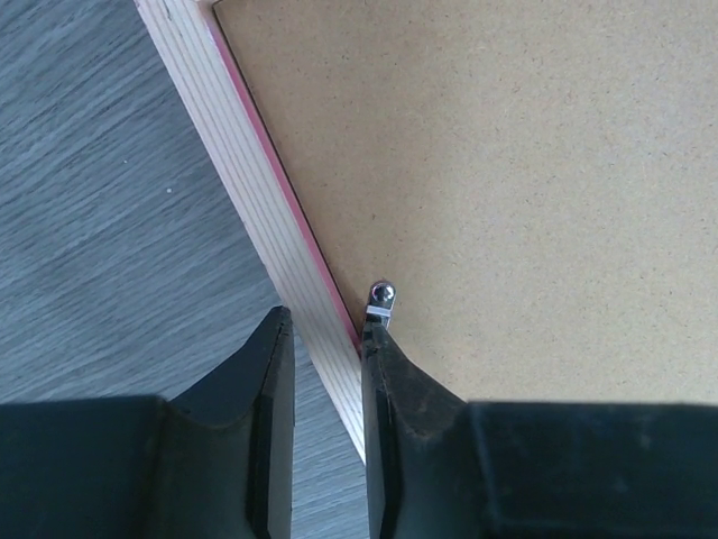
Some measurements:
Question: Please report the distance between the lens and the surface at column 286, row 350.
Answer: roughly 12.6 cm

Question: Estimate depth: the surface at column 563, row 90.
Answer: roughly 12.9 cm

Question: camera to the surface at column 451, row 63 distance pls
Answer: roughly 12.8 cm

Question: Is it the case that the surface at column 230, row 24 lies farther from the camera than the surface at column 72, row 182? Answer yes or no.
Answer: no

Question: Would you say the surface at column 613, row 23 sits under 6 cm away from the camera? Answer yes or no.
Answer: no

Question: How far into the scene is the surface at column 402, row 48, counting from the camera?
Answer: roughly 12.7 cm

